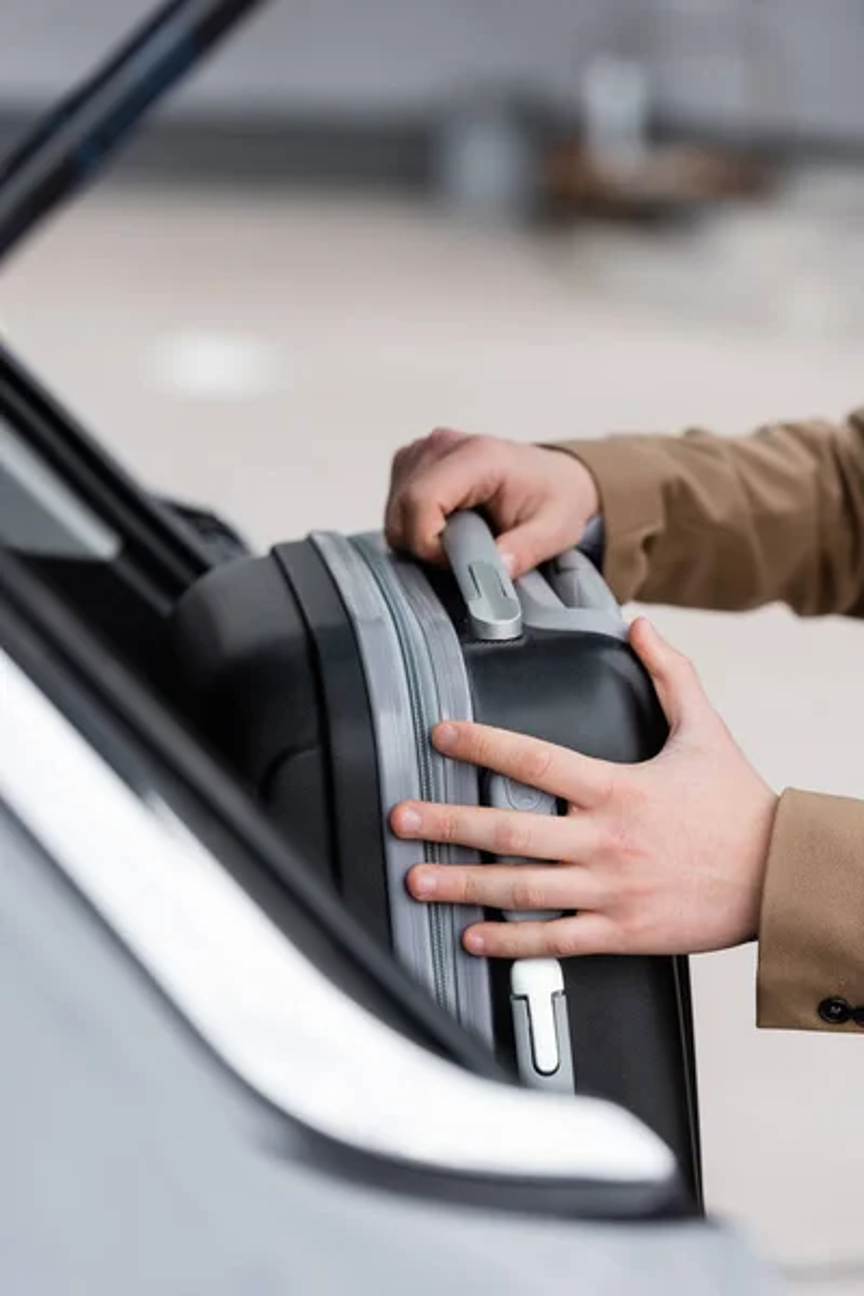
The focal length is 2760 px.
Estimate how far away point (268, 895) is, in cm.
103.4
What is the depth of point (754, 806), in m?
1.232
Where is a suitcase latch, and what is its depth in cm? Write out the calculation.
Location: (541, 1022)
Opposite edges: (532, 960), (554, 1087)
Size in pixels = √((554 - 532)² + (1087 - 960)²) = 129 px
True size ≈ 5.5 cm
Distance = focal length × true size / size in pixels = 2760 × 5.5 / 129 = 117.7 cm
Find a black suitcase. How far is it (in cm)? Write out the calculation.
Location: (361, 748)
Opposite edges: (297, 547), (698, 1195)
Size in pixels = √((698 - 297)² + (1195 - 547)²) = 762 px
True size ≈ 33.7 cm
Distance = focal length × true size / size in pixels = 2760 × 33.7 / 762 = 122.1 cm
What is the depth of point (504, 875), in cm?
117.3
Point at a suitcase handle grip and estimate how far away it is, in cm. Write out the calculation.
Location: (532, 592)
Opposite edges: (446, 551), (625, 625)
Size in pixels = √((625 - 446)² + (625 - 551)²) = 194 px
True size ≈ 9.1 cm
Distance = focal length × true size / size in pixels = 2760 × 9.1 / 194 = 129.5 cm
